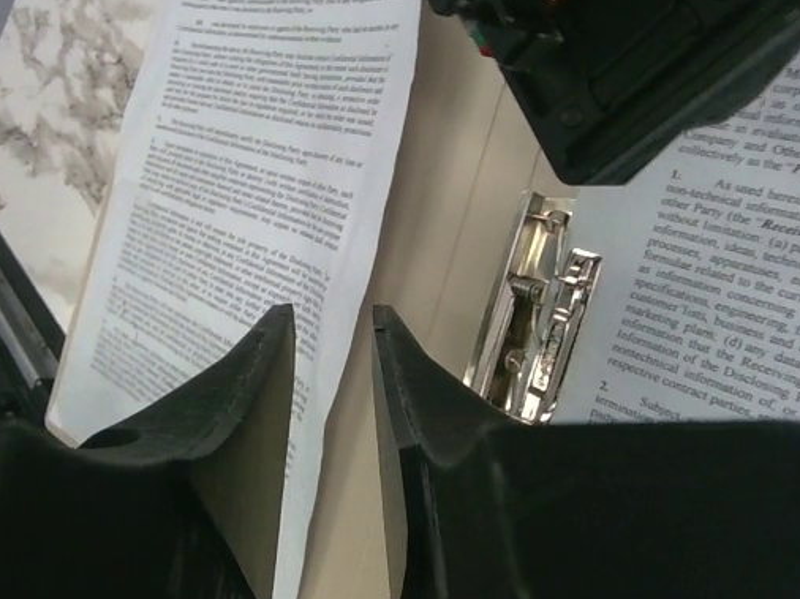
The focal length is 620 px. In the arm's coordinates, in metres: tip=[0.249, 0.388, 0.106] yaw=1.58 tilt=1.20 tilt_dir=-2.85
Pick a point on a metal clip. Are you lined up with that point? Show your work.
Metal clip: pixel (535, 315)
Spot straight below the gripper: (485, 341)
Gap right in the picture ≈ 0.019 m
Gap up in the picture ≈ 0.008 m
Picture right, in the arm's axes = (cos(yaw), sin(yaw)) = (cos(1.58), sin(1.58)) = (-0.009, 1.000)
Picture up, in the arm's axes = (-sin(yaw), cos(yaw)) = (-1.000, -0.009)
Move = gap right × picture right + gap up × picture up = 0.019 × (-0.009, 1.000) + 0.008 × (-1.000, -0.009) = (-0.008, 0.019) m
Target = tip + move = (0.249, 0.388) + (-0.008, 0.019) = (0.241, 0.407) m
Distance to move = √((-0.008)² + 0.019²) = 0.021 m
Lined up (within 0.02 m)? 0.021 ≥ 0.02, so no
